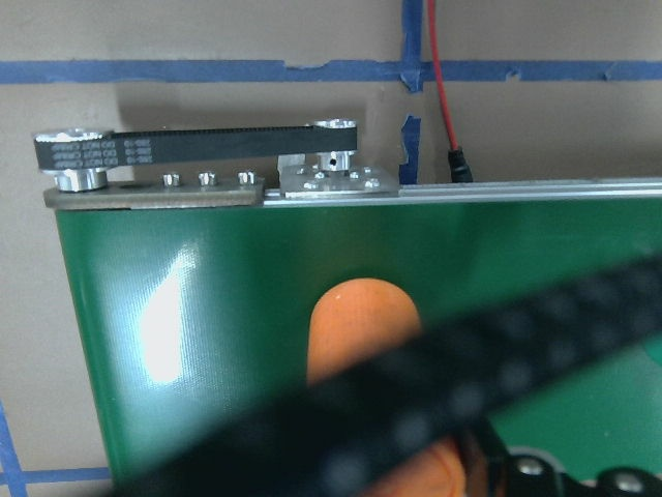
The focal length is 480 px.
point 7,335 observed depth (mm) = 265
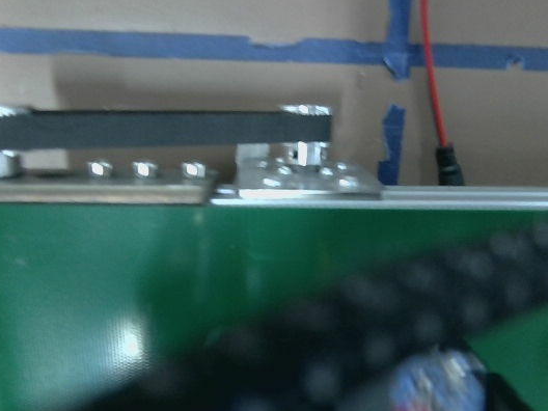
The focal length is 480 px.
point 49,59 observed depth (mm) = 202
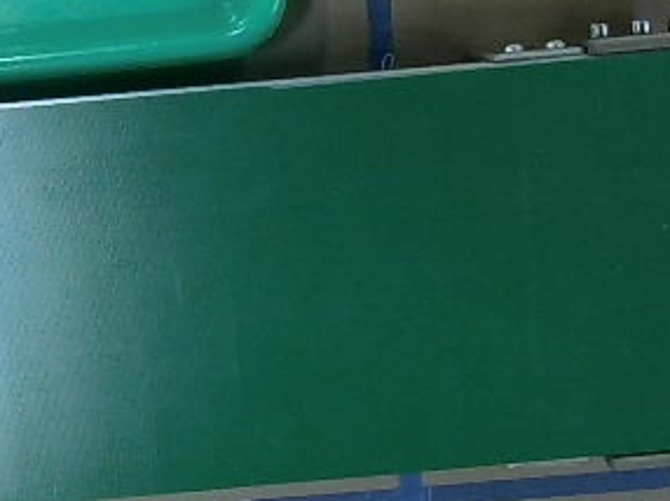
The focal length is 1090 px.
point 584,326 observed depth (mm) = 396
